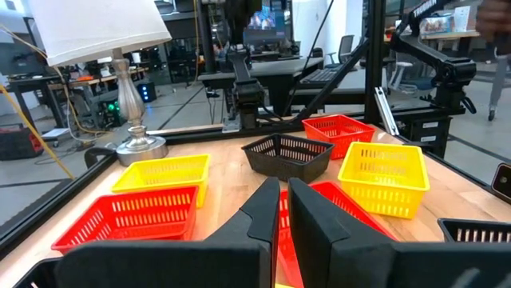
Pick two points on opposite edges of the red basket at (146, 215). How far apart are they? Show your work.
Real size ≈ 15.3 cm
Edge pixels: (71, 226), (195, 212)
Size in pixels = sqrt((195 - 71)^2 + (226 - 212)^2) = 125 px
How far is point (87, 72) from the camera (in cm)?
432.1
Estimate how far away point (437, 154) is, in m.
0.785
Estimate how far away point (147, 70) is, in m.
6.106
